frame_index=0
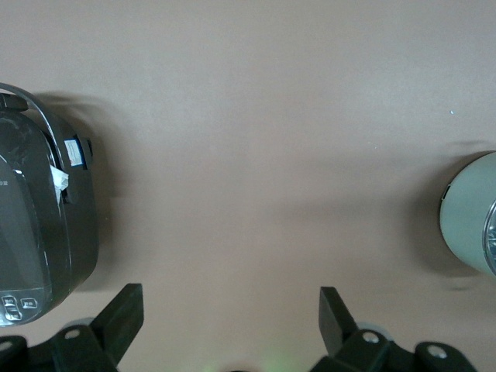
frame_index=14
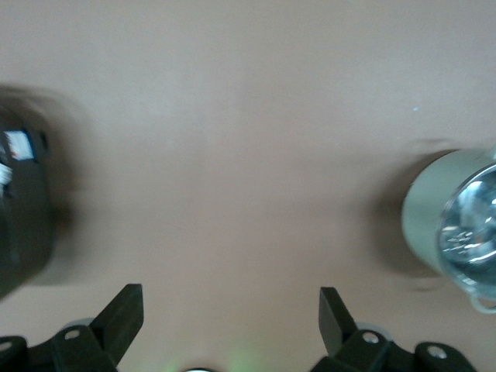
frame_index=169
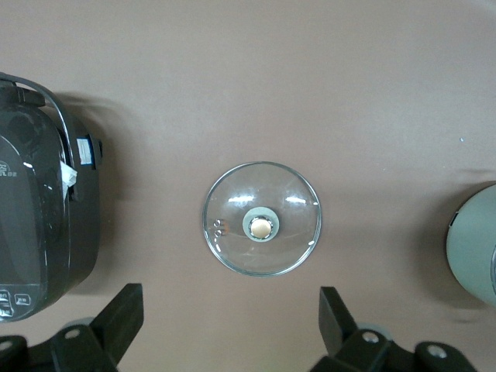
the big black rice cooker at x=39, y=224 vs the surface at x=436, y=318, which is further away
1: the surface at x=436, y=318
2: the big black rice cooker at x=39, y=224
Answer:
1
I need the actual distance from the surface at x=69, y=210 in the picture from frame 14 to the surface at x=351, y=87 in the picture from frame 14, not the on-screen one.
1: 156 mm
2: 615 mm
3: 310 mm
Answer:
2
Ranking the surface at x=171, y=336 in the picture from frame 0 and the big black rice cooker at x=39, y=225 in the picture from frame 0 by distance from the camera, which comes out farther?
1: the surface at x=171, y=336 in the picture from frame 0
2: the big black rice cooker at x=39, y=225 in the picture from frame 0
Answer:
1
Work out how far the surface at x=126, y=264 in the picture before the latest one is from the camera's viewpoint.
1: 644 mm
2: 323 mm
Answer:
1
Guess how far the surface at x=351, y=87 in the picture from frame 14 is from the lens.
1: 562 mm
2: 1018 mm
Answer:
1
